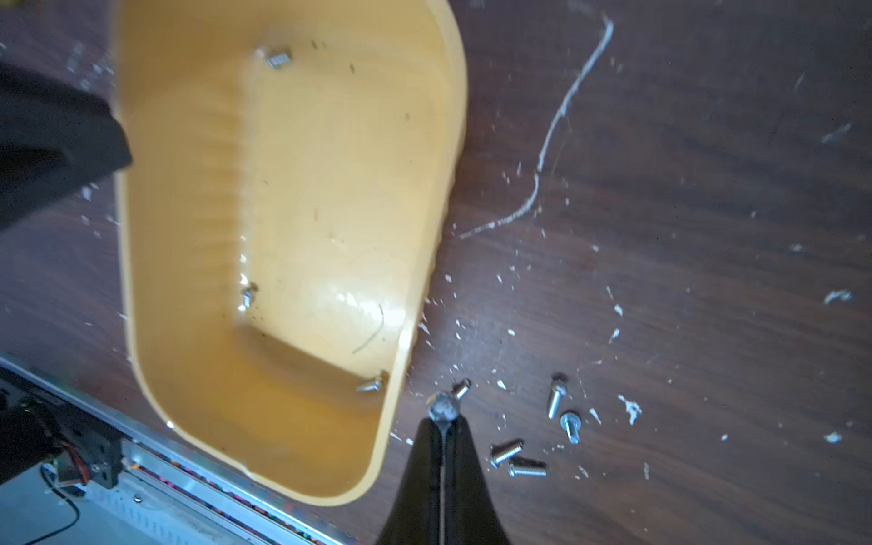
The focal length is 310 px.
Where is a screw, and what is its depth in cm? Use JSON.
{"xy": [501, 453], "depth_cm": 20.7}
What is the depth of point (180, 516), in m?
0.315
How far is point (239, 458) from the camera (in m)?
0.178
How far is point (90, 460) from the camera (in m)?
0.317
